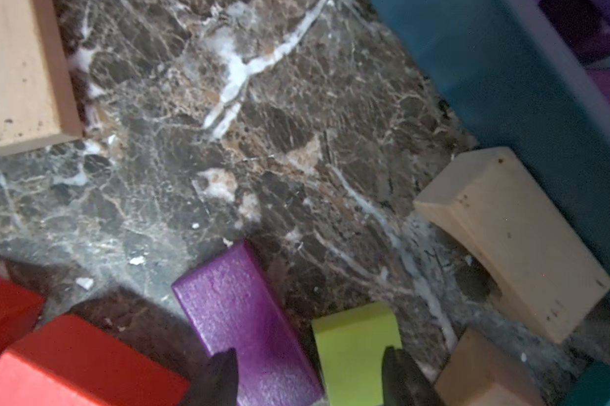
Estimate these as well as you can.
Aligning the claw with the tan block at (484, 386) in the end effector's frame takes 2 inches right and 1 inch down.
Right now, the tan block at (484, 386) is 3 inches from the gripper tips.
